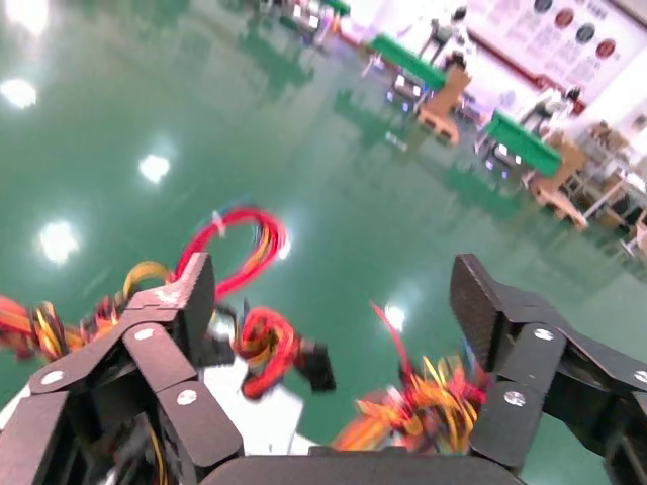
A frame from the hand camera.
depth of the spot at (x=87, y=201) ... 1.71m
camera-to-spot at (x=234, y=53) distance ... 3.71m
the spot at (x=419, y=78) camera distance ... 5.43m
the spot at (x=315, y=187) depth ... 2.82m
depth of the spot at (x=62, y=93) ... 2.11m
the spot at (x=33, y=55) depth value ... 2.21m
